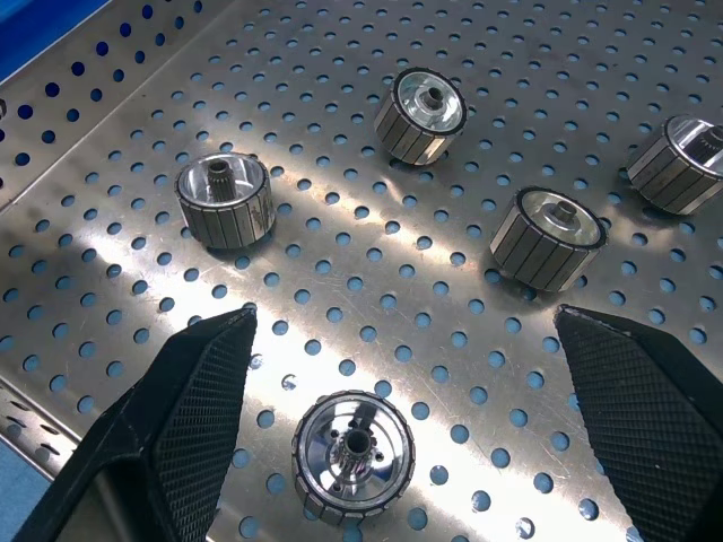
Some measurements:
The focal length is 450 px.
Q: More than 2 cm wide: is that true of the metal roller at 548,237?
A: yep
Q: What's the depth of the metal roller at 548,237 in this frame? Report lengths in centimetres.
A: roughly 16.6 cm
